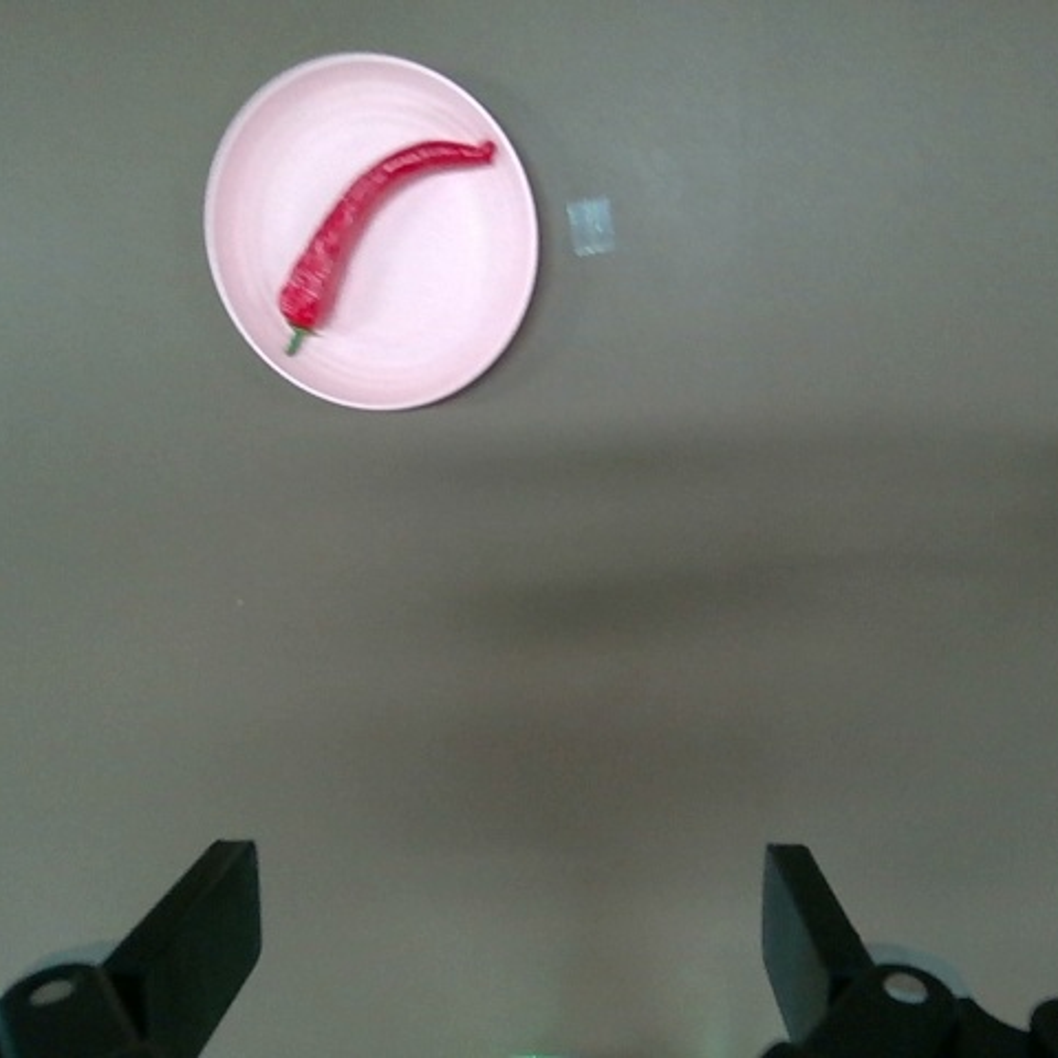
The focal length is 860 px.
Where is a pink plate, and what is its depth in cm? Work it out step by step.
Location: (441, 274)
Edge pixels: (371, 56), (371, 408)
Span in pixels = 408 − 56 = 352 px
True span ≈ 20.0 cm
Distance = focal length × true span ÷ span in pixels = 860 × 20.0 ÷ 352 = 48.9 cm
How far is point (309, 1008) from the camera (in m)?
0.693
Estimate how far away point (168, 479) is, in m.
0.577
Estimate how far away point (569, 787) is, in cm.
61.4
